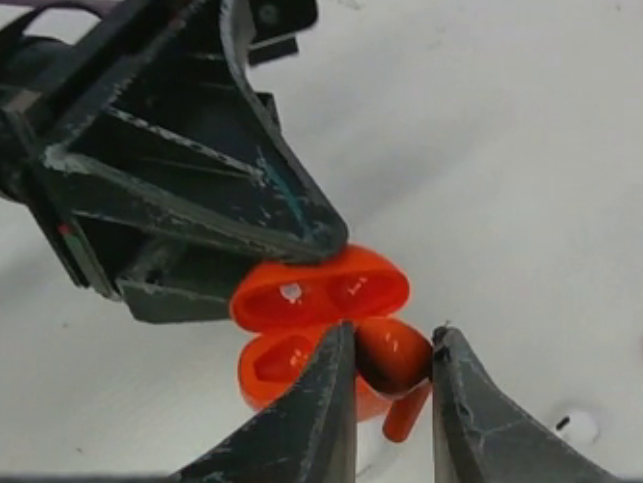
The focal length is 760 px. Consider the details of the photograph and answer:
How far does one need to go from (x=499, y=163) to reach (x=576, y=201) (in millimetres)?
48

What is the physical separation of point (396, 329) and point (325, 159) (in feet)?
0.975

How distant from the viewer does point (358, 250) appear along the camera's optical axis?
0.647 feet

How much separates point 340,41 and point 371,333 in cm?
36.7

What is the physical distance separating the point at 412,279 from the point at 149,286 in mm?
179

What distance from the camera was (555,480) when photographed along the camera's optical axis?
7.3 cm

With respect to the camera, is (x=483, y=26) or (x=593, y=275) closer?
(x=593, y=275)

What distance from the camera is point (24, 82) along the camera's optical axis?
9.84 inches

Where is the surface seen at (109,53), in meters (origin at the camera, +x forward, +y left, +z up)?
(0.240, 0.064, 0.058)

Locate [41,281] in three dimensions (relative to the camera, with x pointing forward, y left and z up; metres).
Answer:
(0.415, 0.146, -0.021)

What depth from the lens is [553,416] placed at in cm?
33.2

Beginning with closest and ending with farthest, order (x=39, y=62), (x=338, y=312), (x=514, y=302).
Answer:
1. (x=338, y=312)
2. (x=39, y=62)
3. (x=514, y=302)

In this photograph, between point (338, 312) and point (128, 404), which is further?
point (128, 404)

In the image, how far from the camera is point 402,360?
137 millimetres

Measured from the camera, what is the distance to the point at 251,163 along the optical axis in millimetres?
214

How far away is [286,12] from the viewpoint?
30.9 centimetres

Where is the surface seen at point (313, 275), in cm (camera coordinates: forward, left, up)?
(19.4, 0.1, -0.9)

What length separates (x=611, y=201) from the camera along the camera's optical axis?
388 millimetres

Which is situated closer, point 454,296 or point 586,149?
point 454,296

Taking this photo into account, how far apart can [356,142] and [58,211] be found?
237 mm

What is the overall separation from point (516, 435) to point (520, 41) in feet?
1.346

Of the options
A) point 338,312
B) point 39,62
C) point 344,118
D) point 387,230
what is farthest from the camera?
point 344,118

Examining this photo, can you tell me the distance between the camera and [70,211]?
8.59 inches
